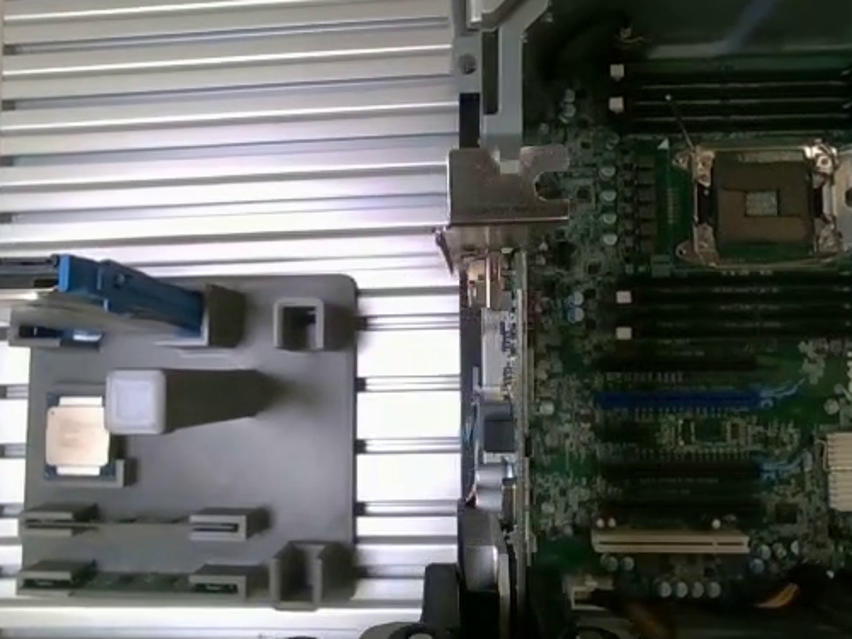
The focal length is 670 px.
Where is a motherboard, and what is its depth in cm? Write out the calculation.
Pixel: (754, 299)
Edge pixels: (754, 60), (754, 593)
Size in pixels = 593 - 60 = 533 px
True size ≈ 31.6 cm
Depth = focal length × true size / size in pixels = 670 × 31.6 / 533 = 39.7 cm
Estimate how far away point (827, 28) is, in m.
0.377
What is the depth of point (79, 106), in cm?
46.5
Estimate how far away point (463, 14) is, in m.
0.292
